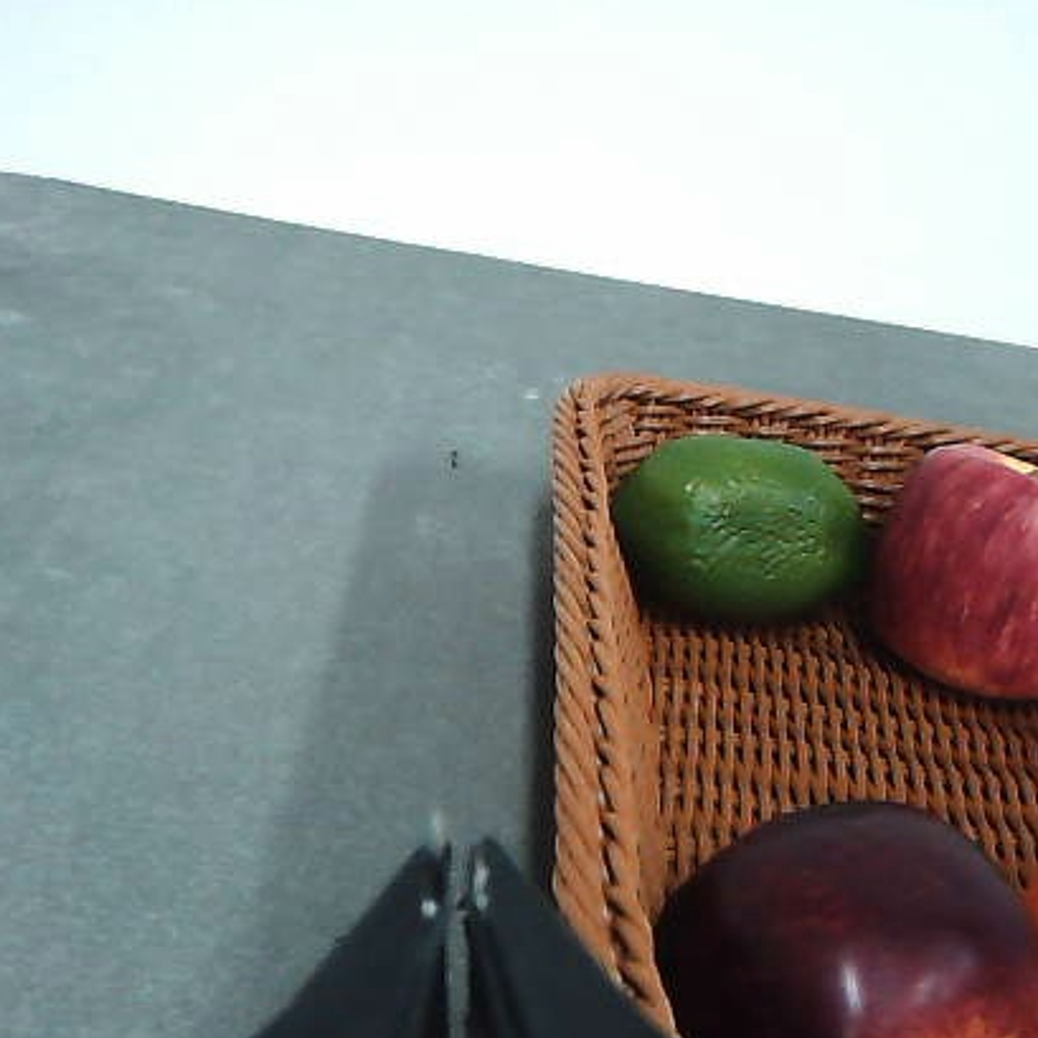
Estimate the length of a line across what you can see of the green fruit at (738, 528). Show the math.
Real span ≈ 5.7 cm
Edges: (738, 437), (738, 623)
Span in pixels = 623 - 437 = 186 px
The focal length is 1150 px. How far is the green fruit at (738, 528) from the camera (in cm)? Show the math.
Distance from the camera = focal length * real span / span in pixels = 1150 * 5.7 / 186 = 35.2 cm
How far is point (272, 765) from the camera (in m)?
0.303
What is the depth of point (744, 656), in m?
0.360
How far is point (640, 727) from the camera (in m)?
0.294
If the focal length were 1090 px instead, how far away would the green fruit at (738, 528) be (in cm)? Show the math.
Distance from the camera = focal length * real span / span in pixels = 1090 * 5.7 / 186 = 33.4 cm
